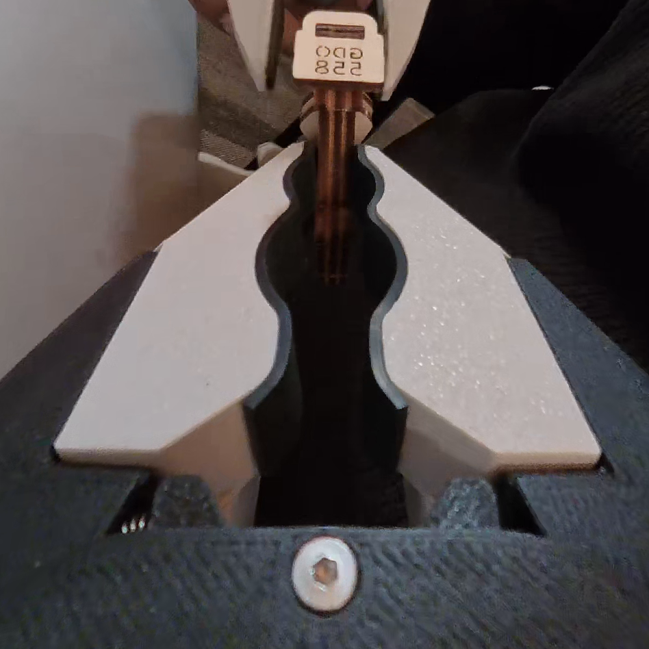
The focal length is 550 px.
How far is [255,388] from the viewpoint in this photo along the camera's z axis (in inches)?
2.96

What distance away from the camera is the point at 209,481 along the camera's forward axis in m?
0.073

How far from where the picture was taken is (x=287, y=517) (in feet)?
0.630

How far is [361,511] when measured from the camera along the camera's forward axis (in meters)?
0.205

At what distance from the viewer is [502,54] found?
1.138ft

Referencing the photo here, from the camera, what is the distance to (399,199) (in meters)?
0.105

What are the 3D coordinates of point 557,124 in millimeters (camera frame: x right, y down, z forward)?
(119, -102, 260)

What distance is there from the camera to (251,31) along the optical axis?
136 millimetres

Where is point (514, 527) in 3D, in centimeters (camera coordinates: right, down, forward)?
(2.1, 2.1, 6.8)

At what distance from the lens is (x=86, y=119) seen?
18.7cm

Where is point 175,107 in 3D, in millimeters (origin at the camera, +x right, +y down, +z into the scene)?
(-63, -94, 221)

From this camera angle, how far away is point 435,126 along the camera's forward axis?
326mm
